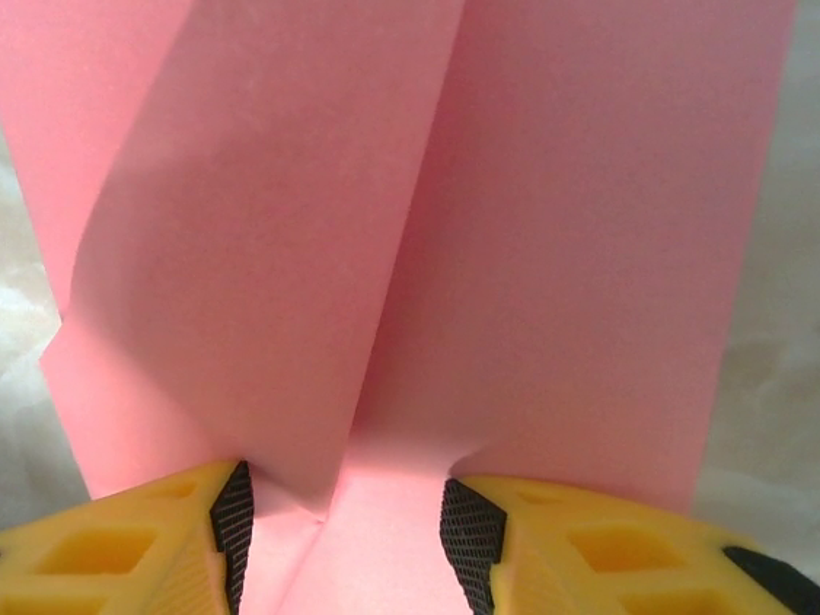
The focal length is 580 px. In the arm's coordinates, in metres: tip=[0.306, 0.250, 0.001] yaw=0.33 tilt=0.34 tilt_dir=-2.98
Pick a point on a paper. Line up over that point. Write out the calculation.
Paper: pixel (475, 207)
Going straight down, the gripper lands at: (364, 483)
Error right in the image ≈ 0.014 m
Error up in the image ≈ 0.048 m
Image right, in the arm's axes = (cos(yaw), sin(yaw)) = (cos(0.33), sin(0.33)) = (0.946, 0.324)
Image up, in the arm's axes = (-sin(yaw), cos(yaw)) = (-0.324, 0.946)
Move = error right × image right + error up × image up = 0.014 × (0.946, 0.324) + 0.048 × (-0.324, 0.946) = (-0.002, 0.050) m
New position = tip + move = (0.306, 0.250) + (-0.002, 0.050) = (0.304, 0.300) m
Length of the move = √((-0.002)² + 0.050²) = 0.050 m
Lined up before moving (within 0.02 m)? 0.050 ≥ 0.02, so no
